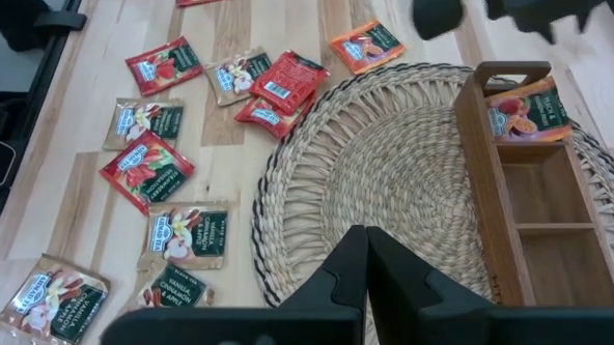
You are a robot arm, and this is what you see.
If the hand keeps moving straight where it points, how far until the fingertips are level with the orange peach tea sachet at (367,47)?
35.5cm
Up or down from the gripper's aim in the wrist cam: how far to the wooden tray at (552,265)?
12.0cm down
For alignment with the wooden tray, what lateral step should the arm take?
18.3cm right
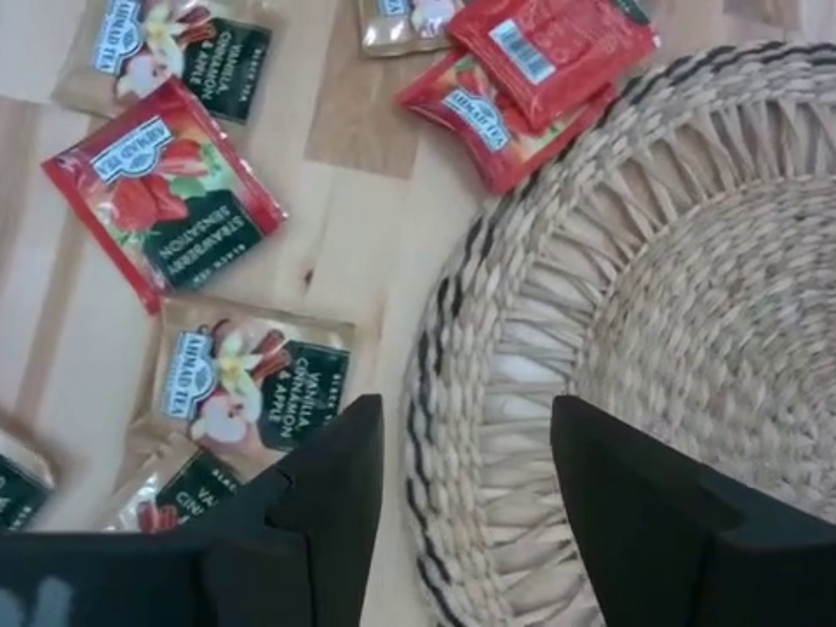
If the hand keeps moving straight where it points, how far until the fingertips are level with the red tea sachet at (171,201)?
12.6cm
Up or down from the gripper's aim in the wrist cam: how far to the red tea sachet at (171,201)?
2.1cm up
For alignment with the red tea sachet at (171,201), what lateral step should the arm take?
10.6cm left
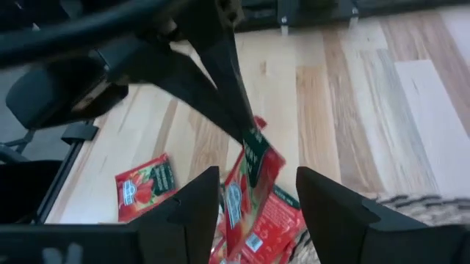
If the hand keeps moving straight where it points, how far until the fingertips are level with the red tea sachet at (144,183)?
16.0cm
Up or down from the gripper's aim in the wrist cam: how far to the red tea sachet at (144,183)?
10.6cm down
For alignment with the red tea sachet at (144,183), what lateral step should the arm take?
12.6cm left
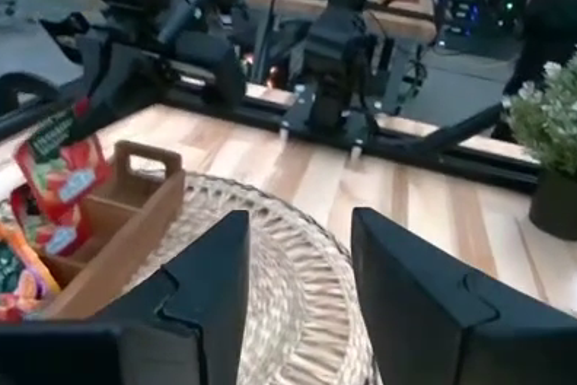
If the hand keeps moving straight where it points, how far until the fingertips are level with the glossy red strawberry tea sachet at (64,169)?
23.0cm
For alignment with the glossy red strawberry tea sachet at (64,169), what lateral step should the arm take?
15.8cm left
